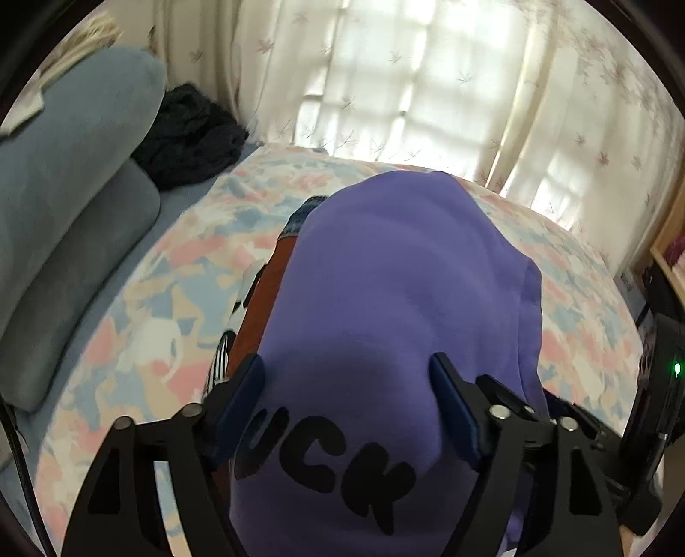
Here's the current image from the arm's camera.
1. Determine whether the surface at (x=390, y=380) is located at a distance greater than 1.7 inches from the camera. Format: JSON
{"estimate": true}
2. Let me know whether the surface at (x=209, y=90) is farther from the camera than 53 inches. Format: JSON
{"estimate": false}
3. What's the z-distance of the surface at (x=511, y=421) from the camera? Report lengths in inches. Format: JSON
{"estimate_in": 2.5}
4. How long would a straight line from the surface at (x=189, y=347) to the surface at (x=390, y=380) be? Report lengths in inches. Format: JSON
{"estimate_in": 13.4}
5. Report the depth value at the surface at (x=353, y=238). Report lengths in inches. Format: JSON
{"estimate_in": 5.2}
